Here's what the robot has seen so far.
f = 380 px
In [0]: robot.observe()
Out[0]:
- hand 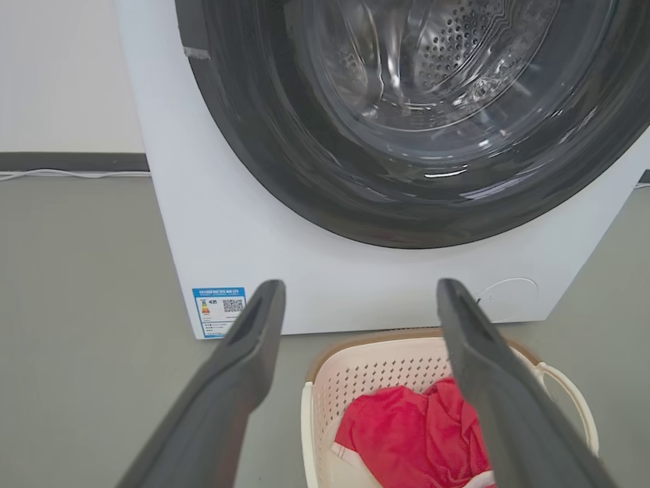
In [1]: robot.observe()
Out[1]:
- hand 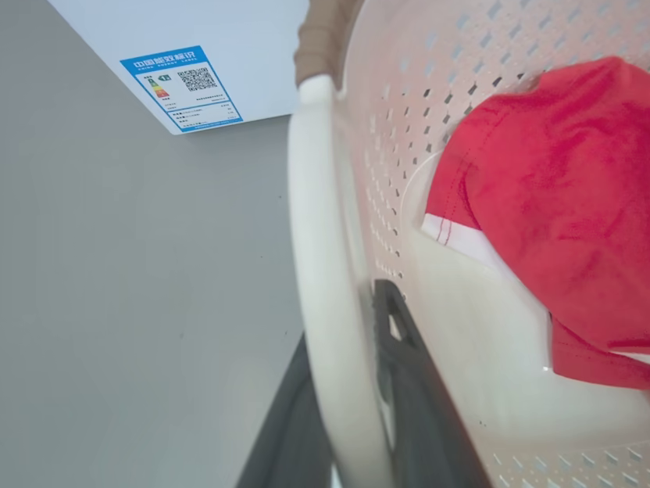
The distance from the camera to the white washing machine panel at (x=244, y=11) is 277mm.
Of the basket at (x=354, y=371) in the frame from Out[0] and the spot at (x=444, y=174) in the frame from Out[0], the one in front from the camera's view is the spot at (x=444, y=174) in the frame from Out[0].
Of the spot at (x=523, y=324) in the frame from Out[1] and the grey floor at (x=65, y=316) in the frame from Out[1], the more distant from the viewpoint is the grey floor at (x=65, y=316) in the frame from Out[1].
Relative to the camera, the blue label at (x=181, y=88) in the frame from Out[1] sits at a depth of 363mm.
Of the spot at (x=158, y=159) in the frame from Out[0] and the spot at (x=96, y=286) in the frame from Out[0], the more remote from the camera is the spot at (x=96, y=286) in the frame from Out[0].
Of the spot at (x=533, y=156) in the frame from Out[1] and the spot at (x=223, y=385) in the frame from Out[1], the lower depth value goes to the spot at (x=533, y=156) in the frame from Out[1].
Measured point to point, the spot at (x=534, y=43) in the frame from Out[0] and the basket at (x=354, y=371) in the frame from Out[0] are 424mm apart.
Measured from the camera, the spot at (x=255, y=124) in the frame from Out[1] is 436mm away.
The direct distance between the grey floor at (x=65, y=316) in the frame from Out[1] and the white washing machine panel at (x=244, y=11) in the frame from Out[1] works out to 354mm.
